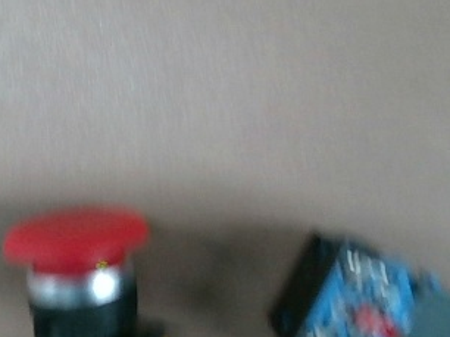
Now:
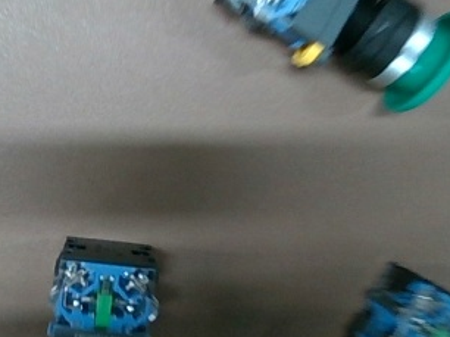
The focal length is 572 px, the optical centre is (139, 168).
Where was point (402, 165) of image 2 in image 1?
out of view
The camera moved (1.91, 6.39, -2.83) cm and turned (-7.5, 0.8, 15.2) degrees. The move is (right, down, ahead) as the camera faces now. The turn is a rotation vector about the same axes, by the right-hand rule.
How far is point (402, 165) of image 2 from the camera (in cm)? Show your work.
Match in image 1: out of view, so can't triangulate
Estimated depth ≈ 22.4 cm
